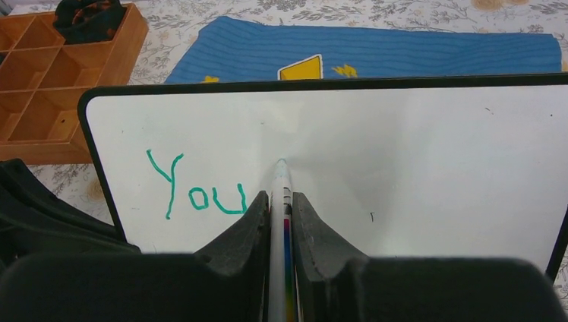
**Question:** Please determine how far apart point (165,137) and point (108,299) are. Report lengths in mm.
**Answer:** About 189 mm.

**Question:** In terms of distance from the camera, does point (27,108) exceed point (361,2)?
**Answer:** No.

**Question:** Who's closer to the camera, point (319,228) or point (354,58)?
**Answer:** Point (319,228).

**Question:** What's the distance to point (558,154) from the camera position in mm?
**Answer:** About 169 mm.

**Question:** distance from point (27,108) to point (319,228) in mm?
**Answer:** About 478 mm.

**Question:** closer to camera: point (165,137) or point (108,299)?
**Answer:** Point (108,299).

